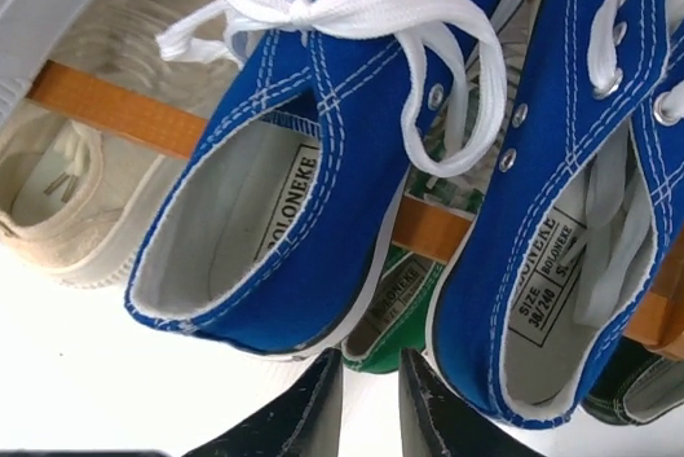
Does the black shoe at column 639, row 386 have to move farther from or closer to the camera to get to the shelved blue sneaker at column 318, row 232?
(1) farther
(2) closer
2
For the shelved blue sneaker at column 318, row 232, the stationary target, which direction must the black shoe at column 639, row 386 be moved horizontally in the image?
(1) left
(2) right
1
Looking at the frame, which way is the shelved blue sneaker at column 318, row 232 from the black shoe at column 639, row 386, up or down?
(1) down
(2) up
2
